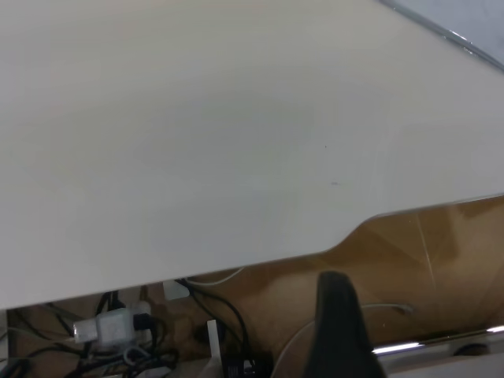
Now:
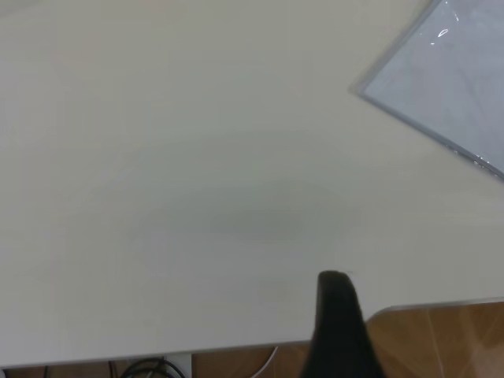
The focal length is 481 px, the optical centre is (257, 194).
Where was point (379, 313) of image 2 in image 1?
[364, 222]
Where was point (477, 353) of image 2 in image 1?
[458, 223]
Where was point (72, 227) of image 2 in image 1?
[31, 161]
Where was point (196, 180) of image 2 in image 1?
[160, 96]
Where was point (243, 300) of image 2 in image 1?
[226, 223]
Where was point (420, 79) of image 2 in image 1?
out of view
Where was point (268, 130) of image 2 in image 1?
[234, 29]
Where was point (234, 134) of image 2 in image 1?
[196, 37]
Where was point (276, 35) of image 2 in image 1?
out of view
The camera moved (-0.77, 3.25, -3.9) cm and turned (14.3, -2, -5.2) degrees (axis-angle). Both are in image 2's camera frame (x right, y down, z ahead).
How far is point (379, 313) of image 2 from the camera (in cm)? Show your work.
In image 1: (364, 222)
Lens distortion: small
Corrected for the turn = (364, 222) rotated by (-14.3, 2, 5.2) degrees = (379, 359)
Parallax in y = 359 - 313 = 46 px
Pixels from centre = 359 - 194 = 165 px
Depth = (focal length · move down - pixels from centre · move ahead) / parallax = (481 · 3.25 - 165 · (-3.9)) / 46 = (1563.25 - (-643.5)) / 46 = 2206.75 / 46 = 48.0 cm
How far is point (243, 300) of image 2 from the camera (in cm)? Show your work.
In image 1: (226, 223)
Lens distortion: small
Corrected for the turn = (226, 223) rotated by (-14.3, 2, 5.2) degrees = (234, 345)
Parallax in y = 345 - 300 = 45 px
Pixels from centre = 345 - 194 = 151 px
Depth = (focal length · move down - pixels from centre · move ahead) / parallax = (481 · 3.25 - 151 · (-3.9)) / 45 = (1563.25 - (-588.9)) / 45 = 2152.15 / 45 = 47.8 cm
